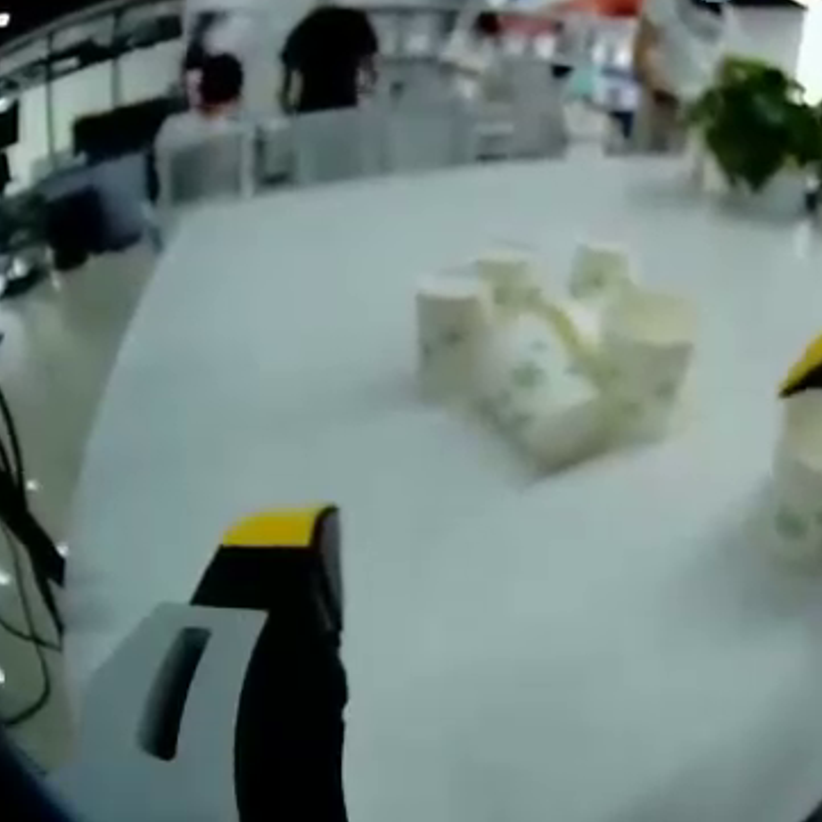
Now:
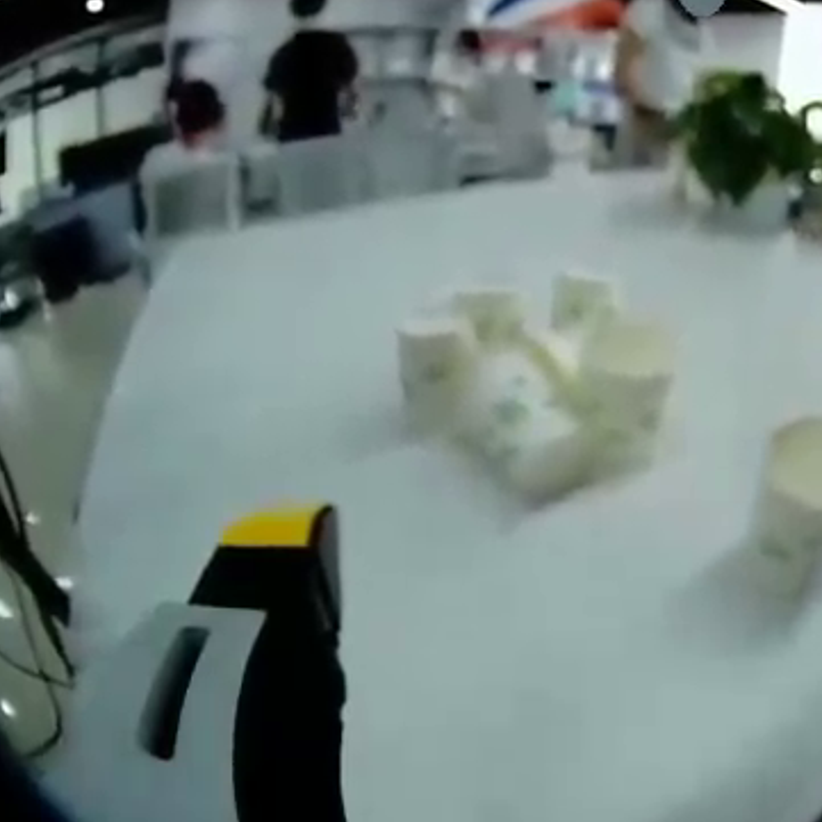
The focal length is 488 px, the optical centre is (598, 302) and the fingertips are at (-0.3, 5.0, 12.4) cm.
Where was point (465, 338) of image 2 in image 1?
[484, 302]
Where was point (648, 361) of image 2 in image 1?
[669, 330]
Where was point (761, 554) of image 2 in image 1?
[775, 528]
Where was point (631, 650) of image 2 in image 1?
[640, 620]
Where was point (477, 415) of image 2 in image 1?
[493, 379]
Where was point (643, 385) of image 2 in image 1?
[662, 354]
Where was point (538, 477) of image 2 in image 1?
[552, 443]
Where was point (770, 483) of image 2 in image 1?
[787, 456]
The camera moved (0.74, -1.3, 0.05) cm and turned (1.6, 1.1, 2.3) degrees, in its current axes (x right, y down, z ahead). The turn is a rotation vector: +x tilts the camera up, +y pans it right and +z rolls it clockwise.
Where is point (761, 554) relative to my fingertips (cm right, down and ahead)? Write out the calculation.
In image 1: (775, 528)
Lens distortion: too large to triangulate
Depth ≈ 23.7 cm
Right of the camera ≈ 9.1 cm
Down from the camera ≈ 14.2 cm
Offset = (right, down, depth) - fingertips = (9.1, 14.2, 23.7) - (-0.3, 5.0, 12.4) = (9.4, 9.2, 11.3) cm
Would the fingertips close on that exact spot? no
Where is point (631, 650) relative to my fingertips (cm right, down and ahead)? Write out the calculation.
In image 1: (640, 620)
Lens distortion: too large to triangulate
Depth ≈ 19.0 cm
Right of the camera ≈ 1.6 cm
Down from the camera ≈ 16.7 cm
Offset = (right, down, depth) - fingertips = (1.6, 16.7, 19.0) - (-0.3, 5.0, 12.4) = (1.9, 11.7, 6.6) cm
Would the fingertips close on that exact spot? no
